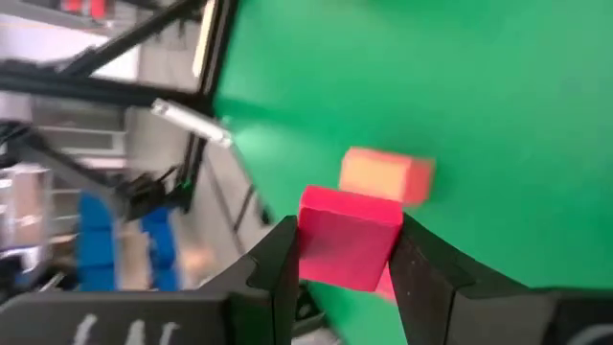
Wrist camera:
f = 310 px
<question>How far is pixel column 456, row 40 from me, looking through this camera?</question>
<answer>It's 0.213 m away.</answer>
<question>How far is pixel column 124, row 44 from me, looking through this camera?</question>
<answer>It's 0.438 m away.</answer>
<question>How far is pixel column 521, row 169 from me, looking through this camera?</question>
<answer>It's 0.181 m away.</answer>
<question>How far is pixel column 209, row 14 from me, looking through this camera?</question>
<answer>It's 0.510 m away.</answer>
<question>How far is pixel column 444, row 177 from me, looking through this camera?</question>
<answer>It's 0.220 m away.</answer>
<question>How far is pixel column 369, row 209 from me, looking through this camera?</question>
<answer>It's 0.091 m away.</answer>
